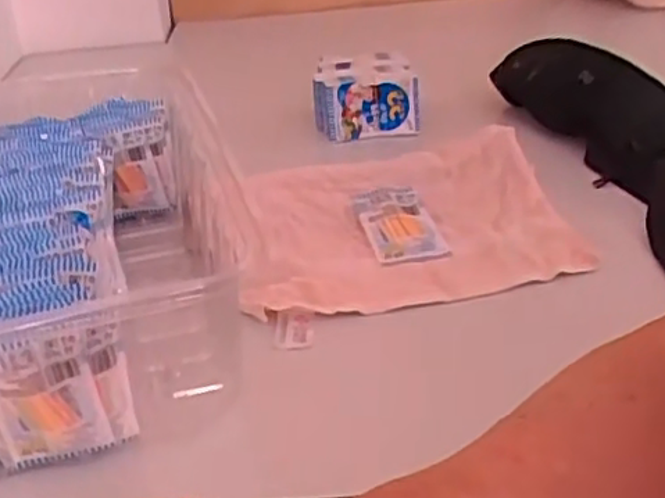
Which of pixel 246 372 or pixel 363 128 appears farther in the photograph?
pixel 363 128

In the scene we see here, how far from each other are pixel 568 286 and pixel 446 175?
174mm

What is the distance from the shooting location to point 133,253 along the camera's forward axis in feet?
2.417

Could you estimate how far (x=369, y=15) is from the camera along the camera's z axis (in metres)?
1.558

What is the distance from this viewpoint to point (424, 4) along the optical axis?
1528mm

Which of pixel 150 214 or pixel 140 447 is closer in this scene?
pixel 140 447

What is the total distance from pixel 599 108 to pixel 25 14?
111.5 centimetres

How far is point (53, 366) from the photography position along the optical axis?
1.513 ft

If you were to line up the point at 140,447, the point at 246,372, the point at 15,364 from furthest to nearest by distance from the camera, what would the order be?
the point at 246,372
the point at 140,447
the point at 15,364

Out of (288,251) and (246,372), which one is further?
(288,251)

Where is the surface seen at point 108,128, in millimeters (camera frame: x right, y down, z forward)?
(-214, -115, 740)

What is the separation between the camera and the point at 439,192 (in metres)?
0.760

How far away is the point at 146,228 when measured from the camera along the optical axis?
779mm

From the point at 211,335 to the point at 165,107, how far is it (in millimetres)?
277

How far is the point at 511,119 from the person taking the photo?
100.1cm

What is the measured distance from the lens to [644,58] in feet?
4.653

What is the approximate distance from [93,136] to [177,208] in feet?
0.371

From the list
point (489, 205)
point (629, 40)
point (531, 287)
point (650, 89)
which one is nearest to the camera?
point (531, 287)

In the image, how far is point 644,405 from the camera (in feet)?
1.114

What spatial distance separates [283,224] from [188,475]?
0.264 meters

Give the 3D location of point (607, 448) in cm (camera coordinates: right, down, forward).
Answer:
(10.9, 8.0, 33.0)

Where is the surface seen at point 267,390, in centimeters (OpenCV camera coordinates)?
(-4.9, 10.4, 58.2)

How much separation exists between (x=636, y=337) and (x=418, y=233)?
1.158 feet
